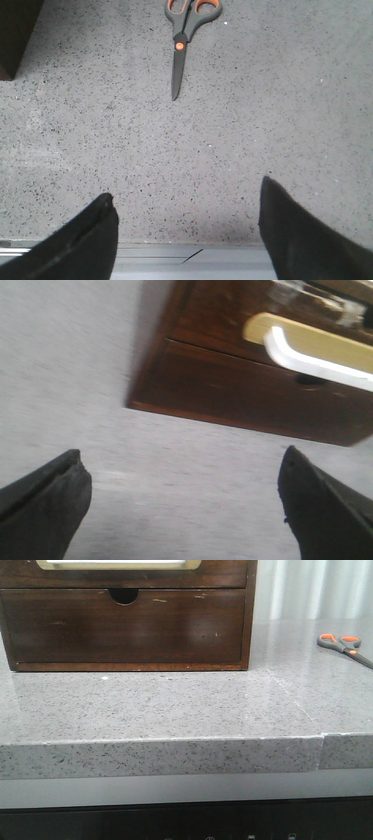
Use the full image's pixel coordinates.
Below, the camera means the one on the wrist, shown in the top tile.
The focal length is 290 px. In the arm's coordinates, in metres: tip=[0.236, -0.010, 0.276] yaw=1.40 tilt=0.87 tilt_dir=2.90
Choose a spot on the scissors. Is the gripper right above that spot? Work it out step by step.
Scissors: at (184, 41)
Spot straight below the gripper: (177, 258)
Error right in the picture ~ 0.007 m
Error up in the picture ~ 0.258 m
Picture right, in the arm's axes = (cos(yaw), sin(yaw)) = (cos(1.40), sin(1.40)) = (0.170, 0.985)
Picture up, in the arm's axes = (-sin(yaw), cos(yaw)) = (-0.985, 0.170)
Move = error right * picture right + error up * picture up = 0.007 * (0.170, 0.985) + 0.258 * (-0.985, 0.170) = (-0.253, 0.051) m
Target = tip + move = (0.236, -0.010) + (-0.253, 0.051) = (-0.017, 0.041) m
Length of the move = sqrt((-0.253)**2 + 0.051**2) = 0.258 m
Lined up (within 0.02 m)? 0.258 >= 0.02, so no
